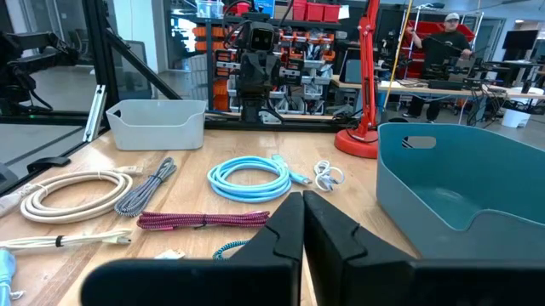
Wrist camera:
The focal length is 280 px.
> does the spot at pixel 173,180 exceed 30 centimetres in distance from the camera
Yes.
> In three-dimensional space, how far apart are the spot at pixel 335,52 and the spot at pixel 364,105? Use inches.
About 73.3 inches.
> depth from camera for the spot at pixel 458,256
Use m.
About 0.258 metres.
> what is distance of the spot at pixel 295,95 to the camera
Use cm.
About 242.1 centimetres.
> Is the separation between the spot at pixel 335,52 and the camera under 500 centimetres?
Yes.
